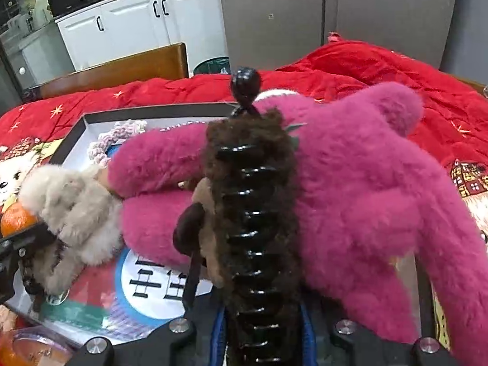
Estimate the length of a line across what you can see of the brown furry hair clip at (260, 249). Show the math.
True size ≈ 2.6 cm
Opposite edges: (216, 252), (297, 248)
Size in pixels = √((297 − 216)² + (252 − 248)²) = 81 px
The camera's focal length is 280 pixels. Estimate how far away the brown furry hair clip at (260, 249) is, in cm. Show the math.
Distance from the camera = focal length × true size ÷ size in pixels = 280 × 2.6 ÷ 81 = 9.0 cm
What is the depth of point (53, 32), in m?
1.346
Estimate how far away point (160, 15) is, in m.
1.250
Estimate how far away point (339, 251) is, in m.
0.085
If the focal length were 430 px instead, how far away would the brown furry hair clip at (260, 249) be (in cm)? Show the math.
Distance from the camera = focal length × true size ÷ size in pixels = 430 × 2.6 ÷ 81 = 13.8 cm
